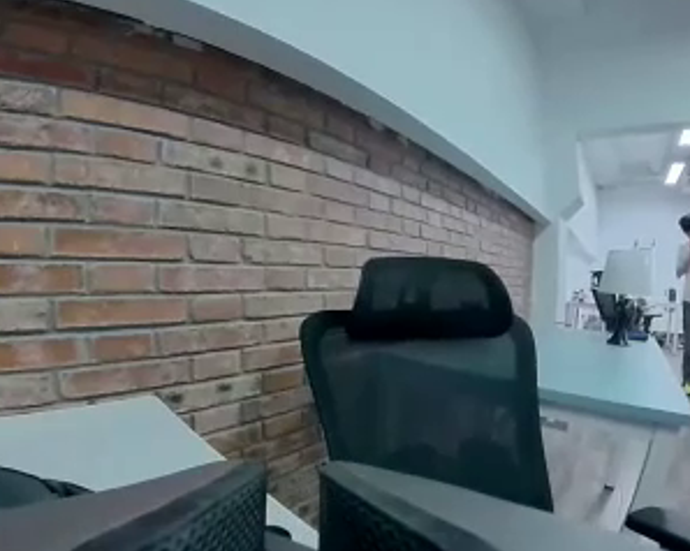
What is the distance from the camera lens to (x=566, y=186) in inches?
93.70

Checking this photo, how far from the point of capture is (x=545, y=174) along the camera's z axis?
7.566 ft

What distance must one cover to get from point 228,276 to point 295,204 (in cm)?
24.7

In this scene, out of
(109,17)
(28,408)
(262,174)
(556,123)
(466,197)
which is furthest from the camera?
(556,123)

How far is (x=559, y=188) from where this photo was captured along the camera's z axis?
7.854 feet

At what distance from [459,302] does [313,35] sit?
2.104ft

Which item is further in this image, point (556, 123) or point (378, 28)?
point (556, 123)

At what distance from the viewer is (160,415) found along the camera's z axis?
507mm

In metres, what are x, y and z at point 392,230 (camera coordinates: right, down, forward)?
(0.152, -0.144, 1.126)

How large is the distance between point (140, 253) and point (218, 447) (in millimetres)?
444

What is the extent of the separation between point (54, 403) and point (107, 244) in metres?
0.286

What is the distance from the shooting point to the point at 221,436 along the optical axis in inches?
26.69

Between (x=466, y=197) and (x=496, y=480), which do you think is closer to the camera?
(x=496, y=480)

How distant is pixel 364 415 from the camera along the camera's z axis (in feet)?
2.038

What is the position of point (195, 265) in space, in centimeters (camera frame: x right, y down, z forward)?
(-28.6, -2.3, 63.4)

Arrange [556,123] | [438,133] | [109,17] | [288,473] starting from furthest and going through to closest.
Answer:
1. [556,123]
2. [438,133]
3. [288,473]
4. [109,17]

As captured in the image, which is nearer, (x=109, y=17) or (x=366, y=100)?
(x=109, y=17)

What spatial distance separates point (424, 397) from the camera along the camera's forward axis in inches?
25.89

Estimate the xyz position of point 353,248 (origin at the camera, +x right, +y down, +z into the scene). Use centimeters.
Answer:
(2.3, -7.5, 98.2)

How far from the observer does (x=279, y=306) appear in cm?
79.2

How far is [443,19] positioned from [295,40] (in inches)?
33.46

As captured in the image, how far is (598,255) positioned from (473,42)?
12.353ft

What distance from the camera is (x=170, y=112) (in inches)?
22.91
